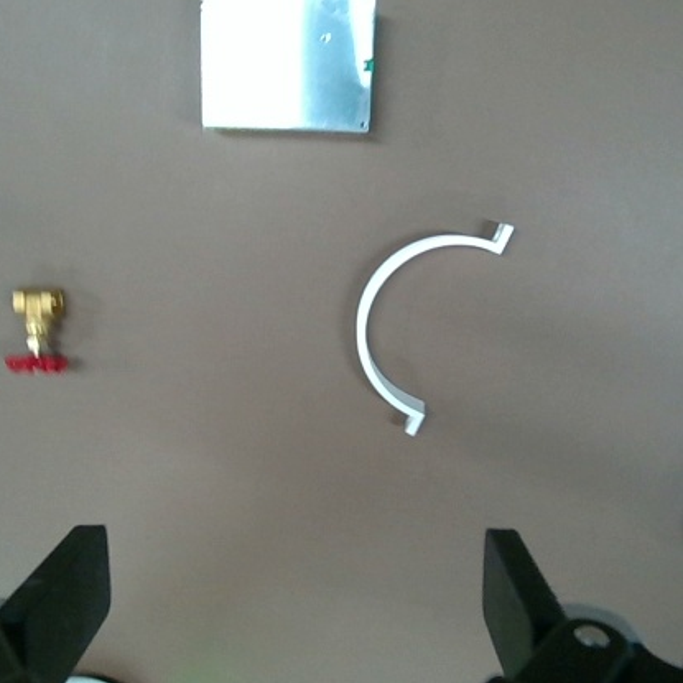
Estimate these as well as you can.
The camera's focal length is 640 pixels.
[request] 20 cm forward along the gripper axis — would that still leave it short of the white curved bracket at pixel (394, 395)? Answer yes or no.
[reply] yes
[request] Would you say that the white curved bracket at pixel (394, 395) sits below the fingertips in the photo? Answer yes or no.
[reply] no
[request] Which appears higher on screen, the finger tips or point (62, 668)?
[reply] the finger tips
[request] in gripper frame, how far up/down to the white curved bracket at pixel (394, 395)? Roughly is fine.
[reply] 0.04 m down
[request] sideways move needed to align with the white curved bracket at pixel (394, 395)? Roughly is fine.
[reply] 0.06 m to the right
